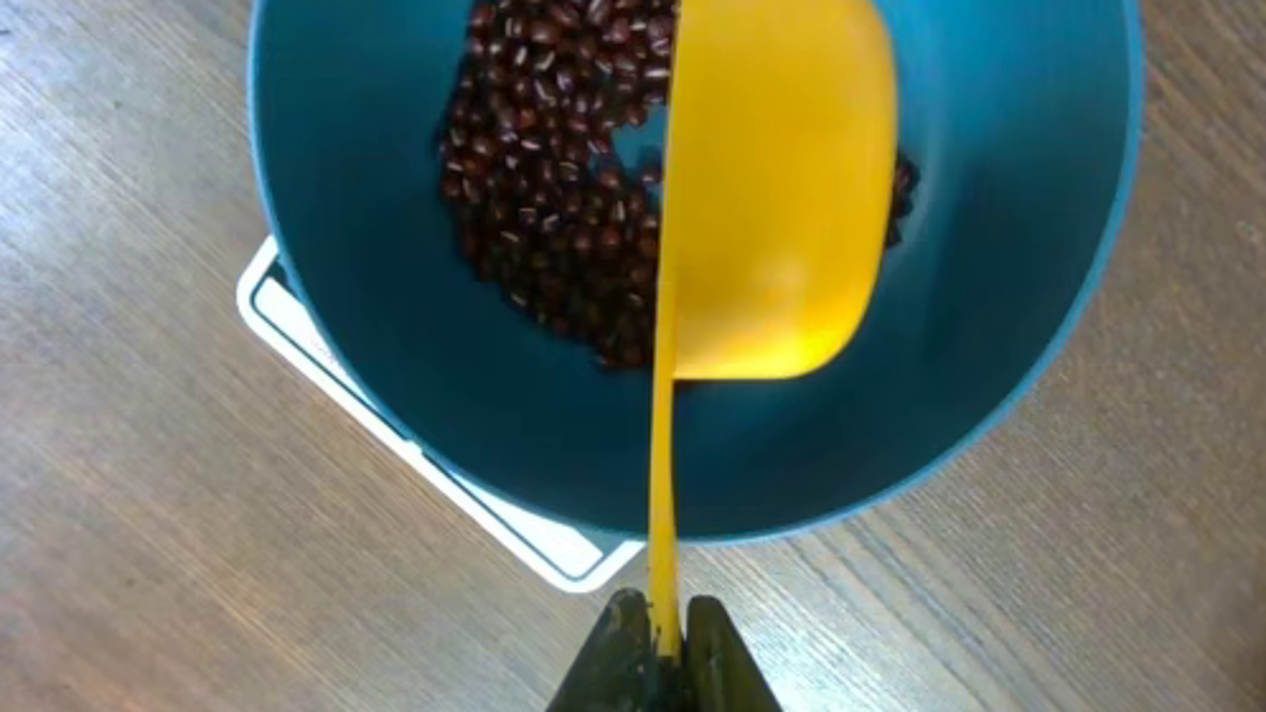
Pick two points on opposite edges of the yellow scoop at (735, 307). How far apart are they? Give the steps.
Real size ≈ 2.8 cm
Edges: (660, 301), (860, 318)
Apparent size = √((860 - 660)² + (318 - 301)²) = 201 px
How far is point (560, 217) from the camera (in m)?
0.217
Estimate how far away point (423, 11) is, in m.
0.195
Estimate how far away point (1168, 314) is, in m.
0.255
